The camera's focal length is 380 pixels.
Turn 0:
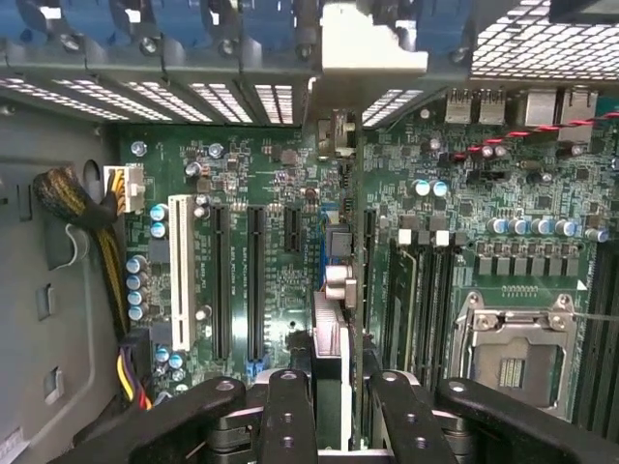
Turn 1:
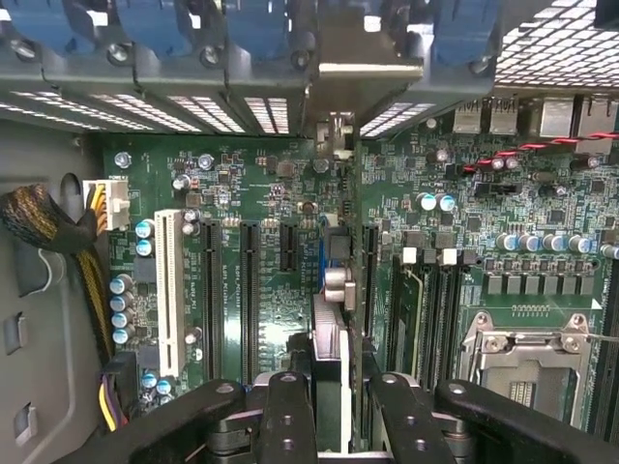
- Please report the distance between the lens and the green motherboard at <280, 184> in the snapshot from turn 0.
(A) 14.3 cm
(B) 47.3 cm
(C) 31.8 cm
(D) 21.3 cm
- D
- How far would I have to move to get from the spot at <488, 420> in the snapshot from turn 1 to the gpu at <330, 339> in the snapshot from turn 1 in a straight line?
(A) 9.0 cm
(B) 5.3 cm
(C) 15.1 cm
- B
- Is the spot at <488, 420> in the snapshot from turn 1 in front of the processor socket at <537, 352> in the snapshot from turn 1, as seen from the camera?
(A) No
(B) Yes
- B
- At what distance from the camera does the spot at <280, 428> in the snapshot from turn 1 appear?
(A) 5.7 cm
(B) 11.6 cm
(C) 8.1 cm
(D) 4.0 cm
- C
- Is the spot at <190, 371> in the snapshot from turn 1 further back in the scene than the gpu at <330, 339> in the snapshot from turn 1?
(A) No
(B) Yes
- B
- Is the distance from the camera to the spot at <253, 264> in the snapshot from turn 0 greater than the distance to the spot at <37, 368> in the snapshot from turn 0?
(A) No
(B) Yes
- B
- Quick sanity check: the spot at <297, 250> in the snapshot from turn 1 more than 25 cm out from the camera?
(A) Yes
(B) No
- B
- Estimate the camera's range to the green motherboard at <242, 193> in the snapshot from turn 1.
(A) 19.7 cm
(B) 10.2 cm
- A
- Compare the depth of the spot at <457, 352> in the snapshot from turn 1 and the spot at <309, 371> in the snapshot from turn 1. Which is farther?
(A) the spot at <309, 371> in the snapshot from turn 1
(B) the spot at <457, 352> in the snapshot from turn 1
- B
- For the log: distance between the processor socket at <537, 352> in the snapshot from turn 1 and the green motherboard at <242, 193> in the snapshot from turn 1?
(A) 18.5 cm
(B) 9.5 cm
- A
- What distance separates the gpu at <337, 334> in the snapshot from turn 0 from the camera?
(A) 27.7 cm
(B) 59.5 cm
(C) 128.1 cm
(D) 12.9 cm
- D
